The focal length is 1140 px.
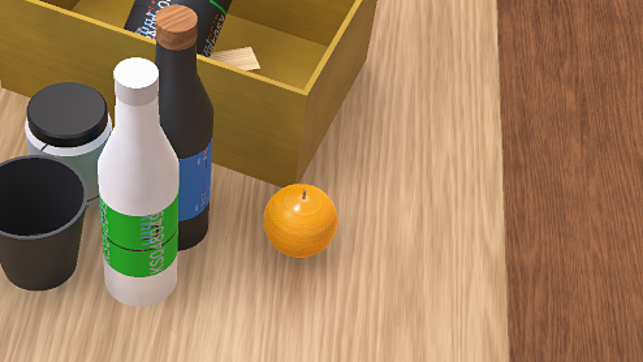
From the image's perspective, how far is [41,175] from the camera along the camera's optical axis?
36.07 inches

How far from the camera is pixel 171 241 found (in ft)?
2.891

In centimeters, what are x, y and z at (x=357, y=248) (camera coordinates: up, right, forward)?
(-5.8, 3.1, 98.6)

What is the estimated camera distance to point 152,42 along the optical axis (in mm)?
957

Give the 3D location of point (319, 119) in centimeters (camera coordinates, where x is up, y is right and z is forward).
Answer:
(5.5, -0.2, 102.0)

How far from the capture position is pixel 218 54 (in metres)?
1.073

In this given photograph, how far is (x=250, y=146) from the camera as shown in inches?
39.40

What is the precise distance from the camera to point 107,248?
881 mm

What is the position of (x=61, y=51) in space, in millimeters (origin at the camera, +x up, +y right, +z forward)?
(115, -231, 1005)

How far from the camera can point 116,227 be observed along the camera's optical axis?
2.791ft

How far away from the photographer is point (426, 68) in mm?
1152

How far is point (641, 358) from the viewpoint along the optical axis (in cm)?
177.2
